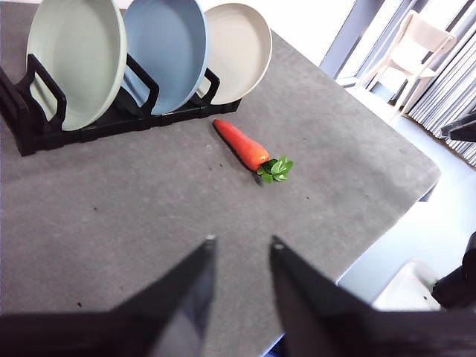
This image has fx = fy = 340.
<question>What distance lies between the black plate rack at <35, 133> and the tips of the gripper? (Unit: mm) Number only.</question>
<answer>417</answer>
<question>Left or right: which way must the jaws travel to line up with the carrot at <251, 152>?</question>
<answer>right</answer>
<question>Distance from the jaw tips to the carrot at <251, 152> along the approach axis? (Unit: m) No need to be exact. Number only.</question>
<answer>0.43</answer>
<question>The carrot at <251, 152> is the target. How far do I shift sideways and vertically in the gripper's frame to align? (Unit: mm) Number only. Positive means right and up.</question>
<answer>[14, -86]</answer>
